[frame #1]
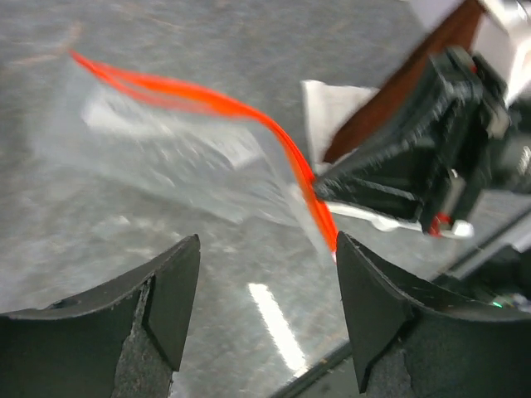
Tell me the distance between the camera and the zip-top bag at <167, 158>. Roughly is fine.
496 millimeters
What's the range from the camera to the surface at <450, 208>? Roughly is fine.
202 millimeters
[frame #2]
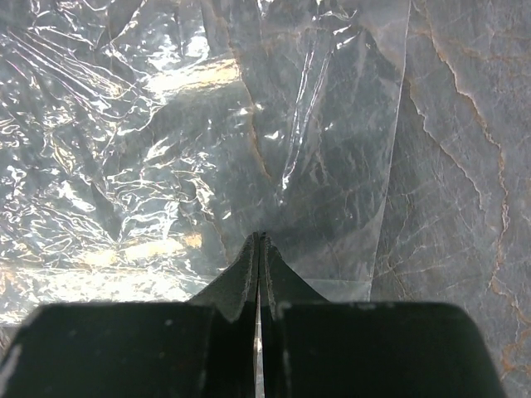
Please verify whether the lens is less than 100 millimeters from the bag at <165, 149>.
nope
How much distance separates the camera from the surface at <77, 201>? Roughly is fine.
145 millimeters
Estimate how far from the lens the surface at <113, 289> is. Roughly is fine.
154 millimeters
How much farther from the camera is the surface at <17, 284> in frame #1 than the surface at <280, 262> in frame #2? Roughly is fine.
281 millimeters
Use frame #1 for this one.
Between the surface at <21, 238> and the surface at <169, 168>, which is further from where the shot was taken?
the surface at <169, 168>
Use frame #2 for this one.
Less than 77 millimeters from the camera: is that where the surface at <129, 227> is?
nope
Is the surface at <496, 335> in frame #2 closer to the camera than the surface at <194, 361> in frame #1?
yep
